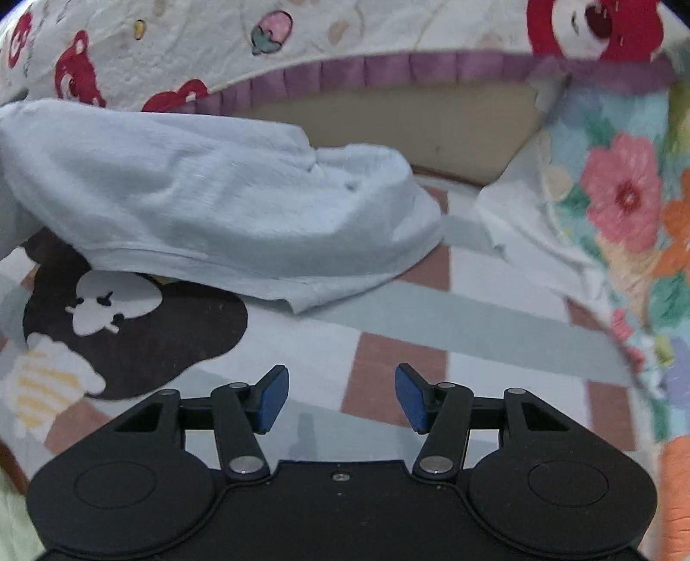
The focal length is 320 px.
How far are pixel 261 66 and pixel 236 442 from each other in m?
0.49

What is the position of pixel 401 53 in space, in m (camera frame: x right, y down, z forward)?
(0.075, -0.309, 0.310)

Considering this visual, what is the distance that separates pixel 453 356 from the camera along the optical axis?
229 millimetres

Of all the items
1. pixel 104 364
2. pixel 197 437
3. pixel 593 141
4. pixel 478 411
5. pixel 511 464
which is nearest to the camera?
pixel 511 464

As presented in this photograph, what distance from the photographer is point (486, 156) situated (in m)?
0.40

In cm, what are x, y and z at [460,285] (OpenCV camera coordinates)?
(11.0, -1.3, 28.2)

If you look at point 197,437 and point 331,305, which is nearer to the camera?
point 197,437

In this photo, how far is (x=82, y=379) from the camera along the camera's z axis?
0.18m

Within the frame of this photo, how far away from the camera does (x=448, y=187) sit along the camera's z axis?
0.41 meters

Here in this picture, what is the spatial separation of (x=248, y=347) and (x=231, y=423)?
153 millimetres

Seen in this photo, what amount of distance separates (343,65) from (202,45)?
0.24 m

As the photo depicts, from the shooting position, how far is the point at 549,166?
34.4 cm

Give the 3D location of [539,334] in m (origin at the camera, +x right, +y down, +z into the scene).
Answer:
(0.178, 0.032, 0.248)

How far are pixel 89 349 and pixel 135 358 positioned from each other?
52mm

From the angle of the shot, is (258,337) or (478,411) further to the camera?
(258,337)

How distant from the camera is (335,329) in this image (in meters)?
0.24

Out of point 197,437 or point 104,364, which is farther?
point 104,364

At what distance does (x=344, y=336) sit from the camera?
235 mm

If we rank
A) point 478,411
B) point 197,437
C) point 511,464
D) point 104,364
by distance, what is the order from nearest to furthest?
point 511,464
point 478,411
point 197,437
point 104,364

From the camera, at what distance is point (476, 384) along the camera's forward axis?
0.21 meters

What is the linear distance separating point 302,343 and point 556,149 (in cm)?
40.6

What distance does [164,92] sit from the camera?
42.0 centimetres

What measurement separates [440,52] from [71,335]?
49.5 cm
